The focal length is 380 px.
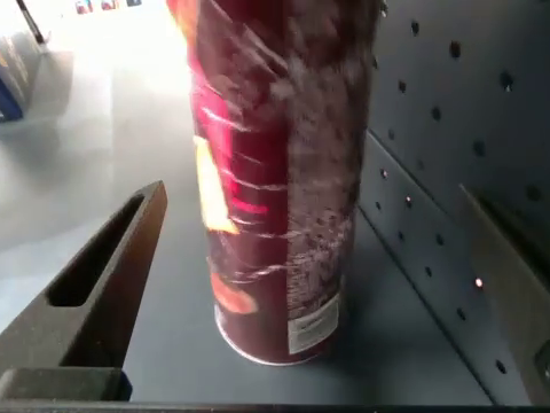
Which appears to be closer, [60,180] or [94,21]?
[60,180]

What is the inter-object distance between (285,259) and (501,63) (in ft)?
0.303

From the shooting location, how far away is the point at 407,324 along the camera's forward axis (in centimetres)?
20.2

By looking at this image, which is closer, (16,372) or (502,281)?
(16,372)

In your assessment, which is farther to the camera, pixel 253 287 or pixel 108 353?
pixel 253 287

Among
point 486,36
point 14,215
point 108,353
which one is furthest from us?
point 14,215

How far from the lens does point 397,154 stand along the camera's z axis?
18.1 cm

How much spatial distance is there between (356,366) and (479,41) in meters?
0.153

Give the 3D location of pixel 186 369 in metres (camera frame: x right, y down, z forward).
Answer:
(-0.046, 0.085, 0.196)

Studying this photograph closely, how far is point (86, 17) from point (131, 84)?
0.885 ft

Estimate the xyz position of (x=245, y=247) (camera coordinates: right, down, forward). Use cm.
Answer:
(-1.0, 1.3, 12.3)

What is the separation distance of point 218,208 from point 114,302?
0.043 metres

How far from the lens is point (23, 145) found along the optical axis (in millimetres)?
340

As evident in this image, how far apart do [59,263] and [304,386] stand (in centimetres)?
17.4

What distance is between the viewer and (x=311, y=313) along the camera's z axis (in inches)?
5.84

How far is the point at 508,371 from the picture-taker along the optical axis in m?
0.151

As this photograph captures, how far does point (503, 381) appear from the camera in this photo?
6.14 inches

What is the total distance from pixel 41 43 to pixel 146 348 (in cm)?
47.3

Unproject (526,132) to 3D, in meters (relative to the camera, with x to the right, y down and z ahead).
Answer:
(0.077, -0.023, 0.113)

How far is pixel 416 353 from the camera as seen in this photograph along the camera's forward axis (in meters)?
0.191

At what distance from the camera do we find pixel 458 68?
131 mm

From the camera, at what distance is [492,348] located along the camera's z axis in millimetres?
158

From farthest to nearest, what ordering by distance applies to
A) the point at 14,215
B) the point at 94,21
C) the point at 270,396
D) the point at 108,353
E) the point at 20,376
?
the point at 94,21, the point at 14,215, the point at 270,396, the point at 108,353, the point at 20,376
